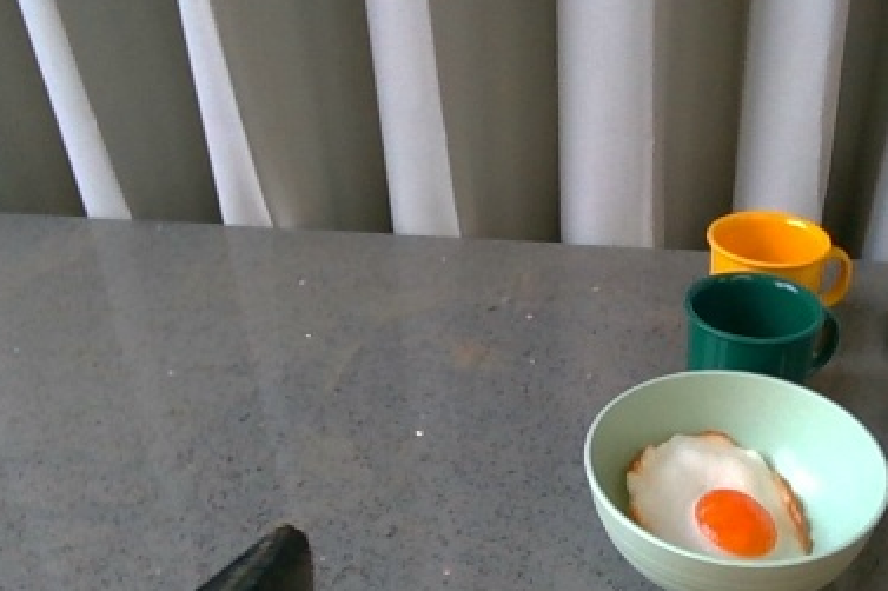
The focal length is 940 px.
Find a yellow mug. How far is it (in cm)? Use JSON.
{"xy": [783, 243], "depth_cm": 61.1}
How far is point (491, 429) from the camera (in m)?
0.515
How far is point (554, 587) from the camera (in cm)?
41.6
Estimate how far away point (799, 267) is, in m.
0.548
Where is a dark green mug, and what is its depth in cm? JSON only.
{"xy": [771, 347], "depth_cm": 47.0}
